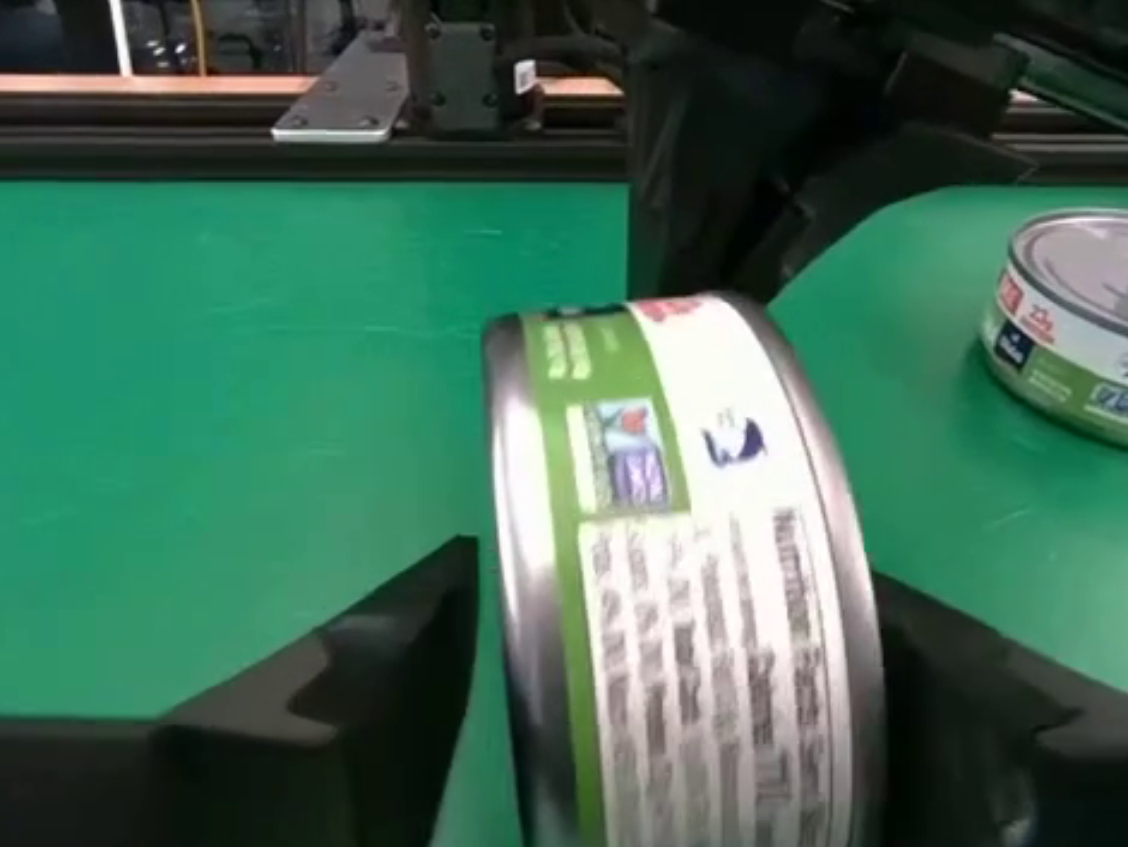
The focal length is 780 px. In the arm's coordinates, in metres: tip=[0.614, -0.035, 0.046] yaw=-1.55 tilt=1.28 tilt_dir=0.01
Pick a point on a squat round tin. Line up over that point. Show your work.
Squat round tin: at (692, 646)
Going straight down, the gripper lands at: (635, 570)
Error right in the picture ≈ 0.001 m
Error up in the picture ≈ -0.032 m
Picture right, in the arm's axes = (cos(yaw), sin(yaw)) = (cos(-1.55), sin(-1.55)) = (0.021, -1.000)
Picture up, in the arm's axes = (-sin(yaw), cos(yaw)) = (1.000, 0.021)
Move = error right × picture right + error up × picture up = 0.001 × (0.021, -1.000) + (-0.032) × (1.000, 0.021) = (-0.032, -0.002) m
New position = tip + move = (0.614, -0.035) + (-0.032, -0.002) = (0.582, -0.037) m
Length of the move = √((-0.032)² + (-0.002)²) = 0.032 m
Already lined up (within 0.02 m)? 0.032 ≥ 0.02, so no
